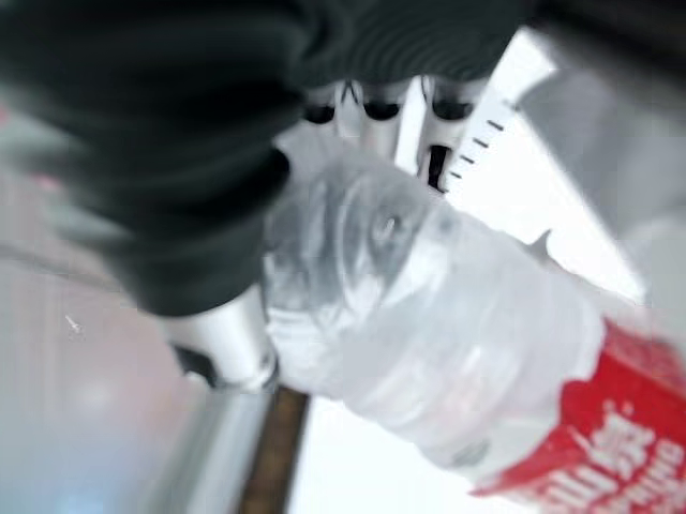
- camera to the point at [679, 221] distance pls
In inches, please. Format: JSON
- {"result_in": 6}
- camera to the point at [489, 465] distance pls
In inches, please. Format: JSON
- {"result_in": 4}
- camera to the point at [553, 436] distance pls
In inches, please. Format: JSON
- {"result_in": 4}
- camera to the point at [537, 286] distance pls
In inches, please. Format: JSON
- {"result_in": 4}
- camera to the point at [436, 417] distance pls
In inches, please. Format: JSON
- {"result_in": 4}
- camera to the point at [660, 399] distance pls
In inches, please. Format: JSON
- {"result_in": 4}
